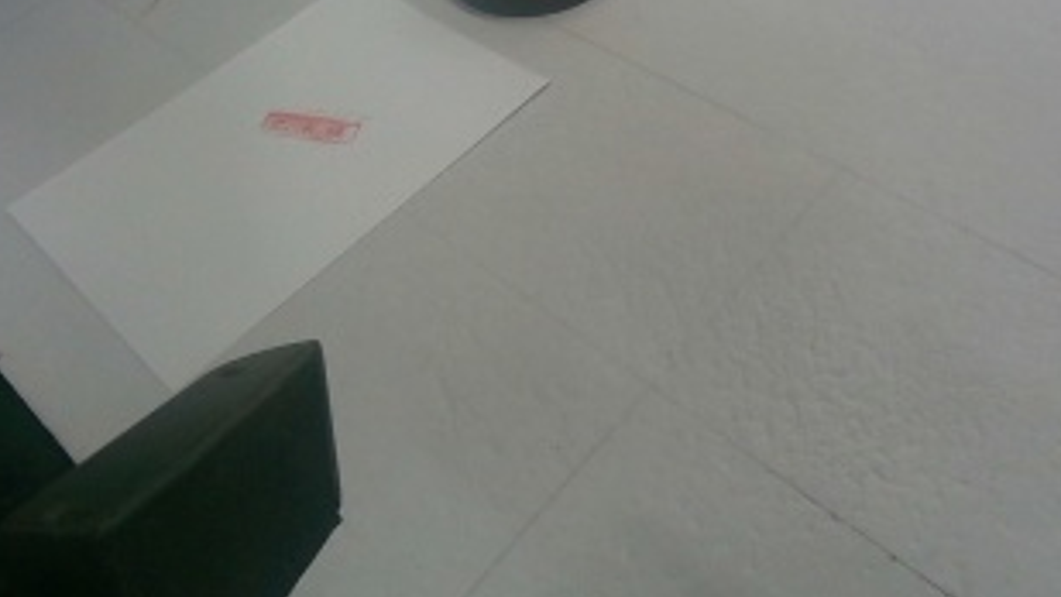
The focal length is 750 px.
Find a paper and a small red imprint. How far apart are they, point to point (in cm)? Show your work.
Paper: at (214, 207), depth: about 23.4 cm
Small red imprint: at (310, 125), depth: about 25.0 cm
Difference in the image plane: about 3.8 cm
Depth difference = 25.0 - 23.4 = 1.6 cm
Total distance = sqrt(difference in the image plane^2 + depth difference^2) = sqrt(3.8^2 + 1.6^2) = 4.1 cm
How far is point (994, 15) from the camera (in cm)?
25.4
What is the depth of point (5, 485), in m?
0.192
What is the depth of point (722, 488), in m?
0.176
